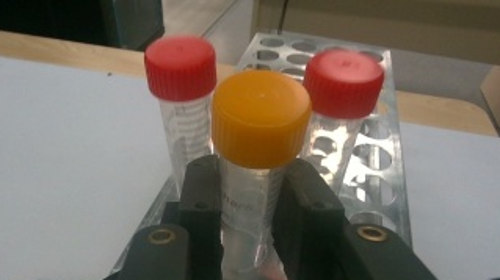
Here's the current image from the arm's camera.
[request] If the red cap at (x=179, y=57) were exchanged with the orange-capped tube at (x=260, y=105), would the red cap at (x=179, y=57) have to travel leftward in the camera's view?
[reply] no
[request] If this picture were rotated 180 degrees, would the red cap at (x=179, y=57) end up to the right or left of the orange-capped tube?
[reply] right
[request] Moving the red cap at (x=179, y=57) and the orange-capped tube only sideways so that one eclipses the other as seen from the camera, which gets eclipsed, the red cap at (x=179, y=57) or the orange-capped tube?
[reply] the red cap
[request] Judging sizes from this photo as if everything were the same distance away, would you underestimate or overestimate the size of the red cap at (x=179, y=57) relative to the orange-capped tube?
[reply] underestimate
[request] With y pointing up, when moving the mouse from the orange-capped tube to the red cap at (x=179, y=57), is the vertical offset negative or positive?
[reply] positive
[request] Which has less clearance from the photo's bottom edge, the red cap at (x=179, y=57) or the orange-capped tube?
[reply] the orange-capped tube
